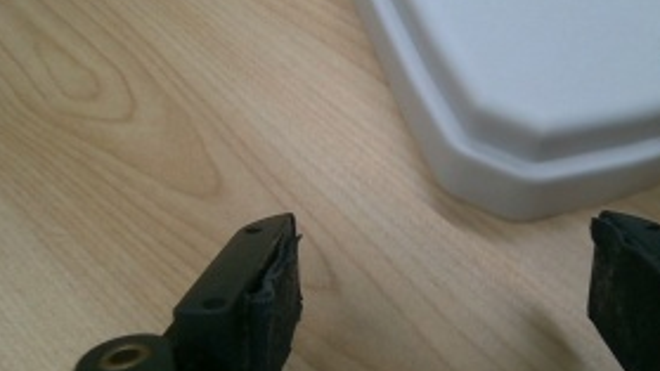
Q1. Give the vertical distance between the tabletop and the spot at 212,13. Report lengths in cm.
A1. 0.0 cm.

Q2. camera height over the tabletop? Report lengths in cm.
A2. 11.5 cm.

